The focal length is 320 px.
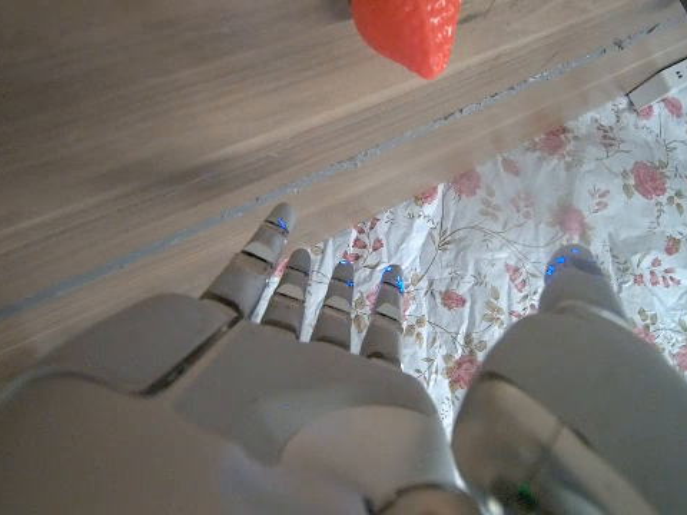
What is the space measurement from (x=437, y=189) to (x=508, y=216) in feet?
0.46

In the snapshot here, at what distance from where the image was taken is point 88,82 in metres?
0.12

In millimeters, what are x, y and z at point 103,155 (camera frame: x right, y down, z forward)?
(-106, -42, 152)

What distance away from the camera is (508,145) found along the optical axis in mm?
567

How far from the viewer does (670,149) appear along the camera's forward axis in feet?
2.18

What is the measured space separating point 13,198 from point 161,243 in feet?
0.35

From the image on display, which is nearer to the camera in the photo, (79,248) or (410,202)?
(79,248)

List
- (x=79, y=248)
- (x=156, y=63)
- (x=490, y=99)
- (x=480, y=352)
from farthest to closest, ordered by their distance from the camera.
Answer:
(x=480, y=352) → (x=490, y=99) → (x=79, y=248) → (x=156, y=63)

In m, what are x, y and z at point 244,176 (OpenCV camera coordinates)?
(-0.067, -0.051, 0.227)

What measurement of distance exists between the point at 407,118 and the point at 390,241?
0.30 metres

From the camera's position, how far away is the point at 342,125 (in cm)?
22.7

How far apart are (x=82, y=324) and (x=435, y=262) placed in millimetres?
485

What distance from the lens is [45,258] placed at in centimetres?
20.2

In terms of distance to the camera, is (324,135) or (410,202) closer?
(324,135)

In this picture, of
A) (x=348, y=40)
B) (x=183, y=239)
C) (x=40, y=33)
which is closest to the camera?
(x=40, y=33)

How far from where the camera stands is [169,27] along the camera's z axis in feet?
0.38

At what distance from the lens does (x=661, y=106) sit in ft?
2.29

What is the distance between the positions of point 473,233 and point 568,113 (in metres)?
0.27

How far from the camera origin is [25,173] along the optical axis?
0.466 ft

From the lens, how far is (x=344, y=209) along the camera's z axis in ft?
1.38

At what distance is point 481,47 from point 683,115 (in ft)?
2.81

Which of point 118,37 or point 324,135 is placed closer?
point 118,37

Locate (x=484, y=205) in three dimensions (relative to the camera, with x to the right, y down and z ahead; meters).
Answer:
(0.263, -0.089, 0.581)
